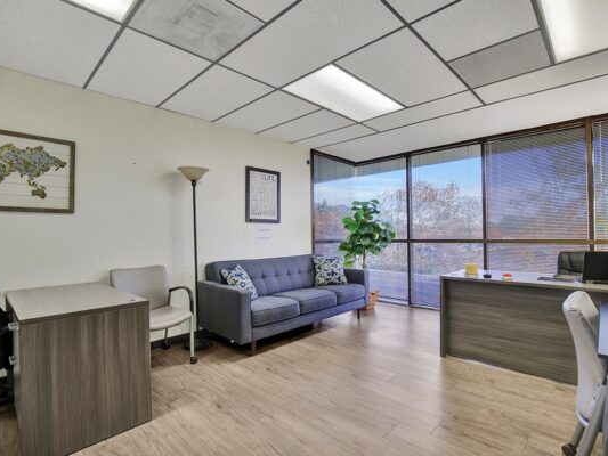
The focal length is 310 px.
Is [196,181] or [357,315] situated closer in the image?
[196,181]

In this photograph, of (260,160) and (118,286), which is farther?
(260,160)

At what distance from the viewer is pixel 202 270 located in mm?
3663

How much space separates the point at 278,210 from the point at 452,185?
264 centimetres

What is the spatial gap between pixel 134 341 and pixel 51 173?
174 cm

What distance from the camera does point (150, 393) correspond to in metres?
2.05

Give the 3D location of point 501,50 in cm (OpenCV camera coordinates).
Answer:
(144, -129, 222)

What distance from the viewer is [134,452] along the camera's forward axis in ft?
5.80

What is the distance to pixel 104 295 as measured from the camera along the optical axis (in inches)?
89.1

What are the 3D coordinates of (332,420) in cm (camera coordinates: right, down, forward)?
(19, 125, 202)

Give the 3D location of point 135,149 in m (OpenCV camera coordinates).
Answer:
(-1.70, -0.79, 3.19)

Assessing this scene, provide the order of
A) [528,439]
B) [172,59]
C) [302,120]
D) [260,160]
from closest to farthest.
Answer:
[528,439] < [172,59] < [302,120] < [260,160]

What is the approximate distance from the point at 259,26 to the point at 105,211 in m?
2.18

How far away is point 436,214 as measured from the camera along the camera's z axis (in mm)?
4798

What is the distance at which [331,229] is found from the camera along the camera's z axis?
17.6 ft

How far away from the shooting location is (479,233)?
4354 millimetres

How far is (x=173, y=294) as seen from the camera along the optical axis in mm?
3468

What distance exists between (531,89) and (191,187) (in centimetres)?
357

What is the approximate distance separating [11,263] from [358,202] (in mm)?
4107

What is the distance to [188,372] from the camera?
2.76 meters

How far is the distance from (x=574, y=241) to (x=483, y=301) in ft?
6.09

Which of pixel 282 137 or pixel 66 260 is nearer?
pixel 66 260

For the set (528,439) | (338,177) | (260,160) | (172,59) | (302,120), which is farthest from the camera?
(338,177)
